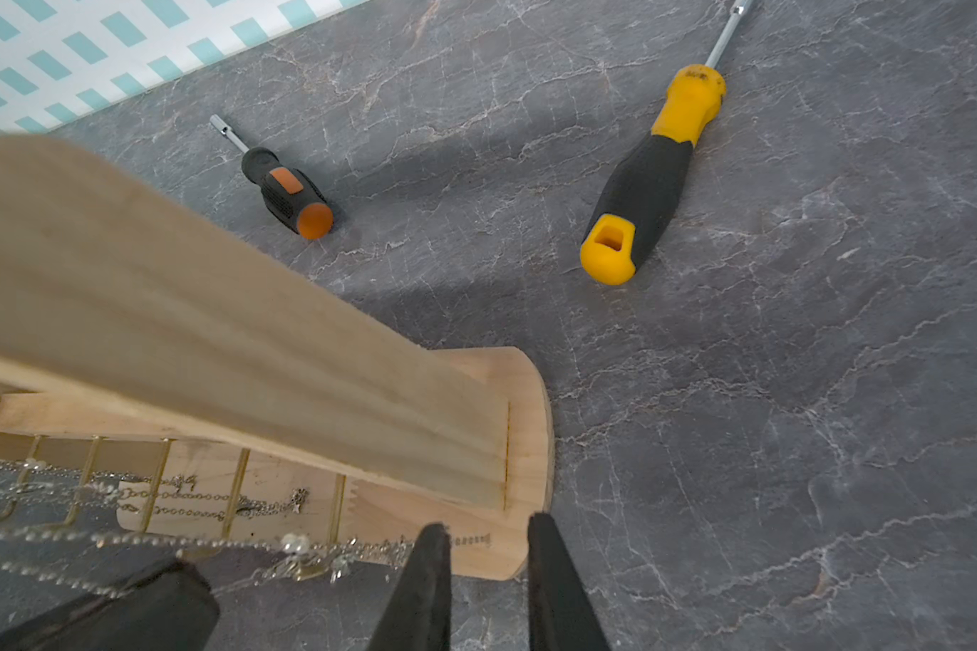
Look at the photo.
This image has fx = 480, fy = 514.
Q: how far are the fingertips from the orange-black nut driver seen at (293, 199)? I need it in centimeters. Just the number.

25.8

Could you tell me how far to the left or right the yellow-and-black screwdriver seen at (640, 196) is from the fingers? I need it in centimeters.

right 6.8

